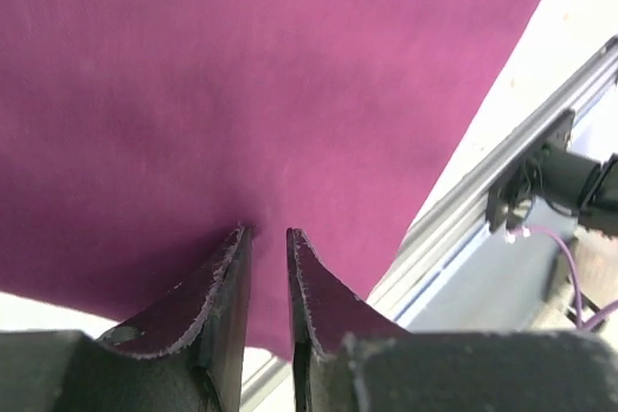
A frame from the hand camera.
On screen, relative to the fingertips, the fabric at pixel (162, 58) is higher.
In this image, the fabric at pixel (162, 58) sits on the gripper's left.
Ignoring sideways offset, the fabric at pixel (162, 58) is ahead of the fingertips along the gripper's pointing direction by 0.011 meters.
